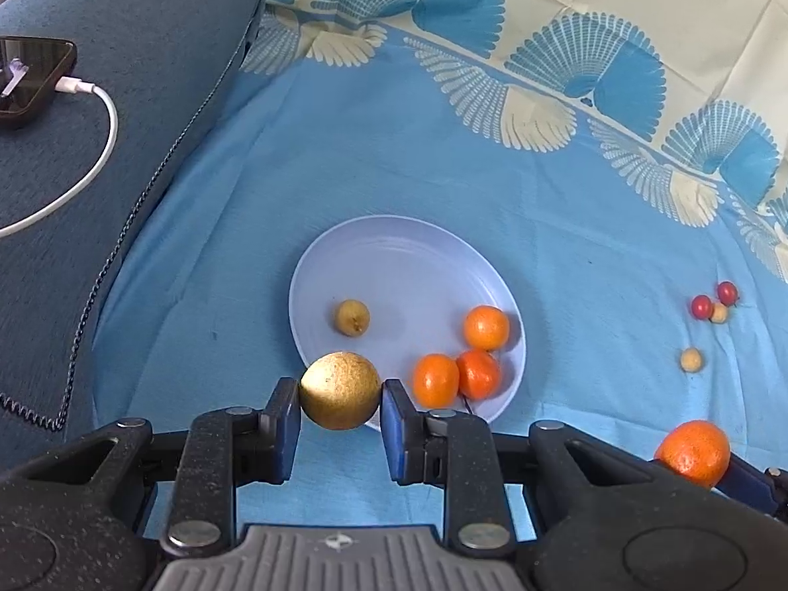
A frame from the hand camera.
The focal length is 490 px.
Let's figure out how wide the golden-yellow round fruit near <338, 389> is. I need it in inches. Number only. 1
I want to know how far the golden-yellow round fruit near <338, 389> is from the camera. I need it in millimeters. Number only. 131
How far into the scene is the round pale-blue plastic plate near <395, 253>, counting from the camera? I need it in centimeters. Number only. 41
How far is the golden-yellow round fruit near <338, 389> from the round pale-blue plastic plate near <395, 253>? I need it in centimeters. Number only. 29
